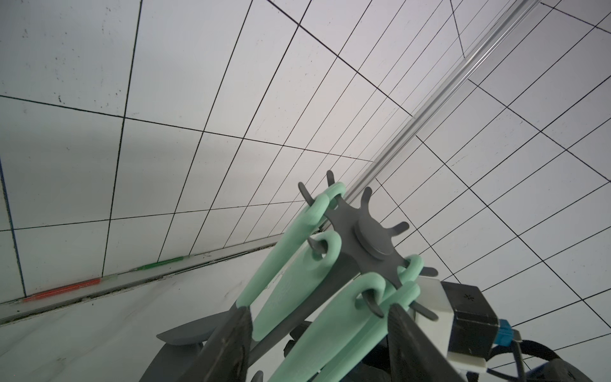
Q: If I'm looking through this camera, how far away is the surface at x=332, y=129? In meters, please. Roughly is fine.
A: I'd say 0.43 meters.
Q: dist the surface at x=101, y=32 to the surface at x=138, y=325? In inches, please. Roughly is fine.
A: I get 15 inches.
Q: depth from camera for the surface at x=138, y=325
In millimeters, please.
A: The depth is 336 millimeters.
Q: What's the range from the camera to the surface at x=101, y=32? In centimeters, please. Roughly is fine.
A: I'd say 17 centimeters.
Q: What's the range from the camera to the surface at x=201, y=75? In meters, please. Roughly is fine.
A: Its depth is about 0.23 meters.
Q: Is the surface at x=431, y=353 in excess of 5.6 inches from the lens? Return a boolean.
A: false
